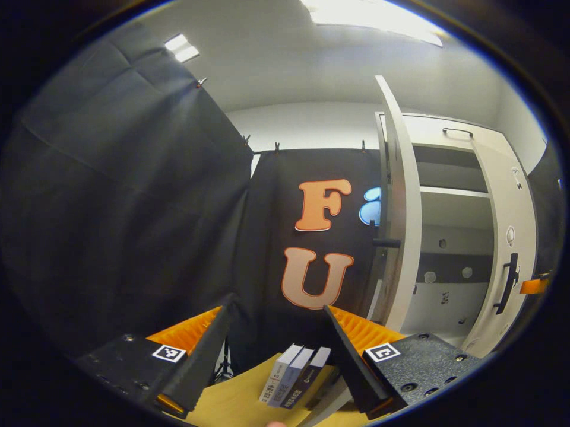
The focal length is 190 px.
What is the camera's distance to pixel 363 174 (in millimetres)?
882

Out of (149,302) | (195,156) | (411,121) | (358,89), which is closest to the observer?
(149,302)

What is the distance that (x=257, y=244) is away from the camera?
843 millimetres

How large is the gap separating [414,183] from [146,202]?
529 millimetres

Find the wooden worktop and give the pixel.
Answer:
(230, 406)

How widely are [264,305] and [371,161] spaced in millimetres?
979

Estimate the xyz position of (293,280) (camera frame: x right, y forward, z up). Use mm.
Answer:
(39, 770, -329)

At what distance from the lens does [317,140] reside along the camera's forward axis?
224.5 centimetres

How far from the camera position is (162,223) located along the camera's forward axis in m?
0.439

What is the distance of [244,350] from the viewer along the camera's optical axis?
2.139ft

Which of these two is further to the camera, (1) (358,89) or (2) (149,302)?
(1) (358,89)

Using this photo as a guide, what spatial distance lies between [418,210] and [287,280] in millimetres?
733

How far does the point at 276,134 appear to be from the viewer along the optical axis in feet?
8.312

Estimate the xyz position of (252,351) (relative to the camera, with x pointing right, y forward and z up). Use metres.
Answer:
(-0.150, 0.689, -0.772)

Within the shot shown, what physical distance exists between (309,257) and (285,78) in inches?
112.01

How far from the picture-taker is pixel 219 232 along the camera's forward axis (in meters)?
0.721

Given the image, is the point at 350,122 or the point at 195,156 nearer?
the point at 195,156

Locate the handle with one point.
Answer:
(508, 283)

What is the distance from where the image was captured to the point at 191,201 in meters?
0.563
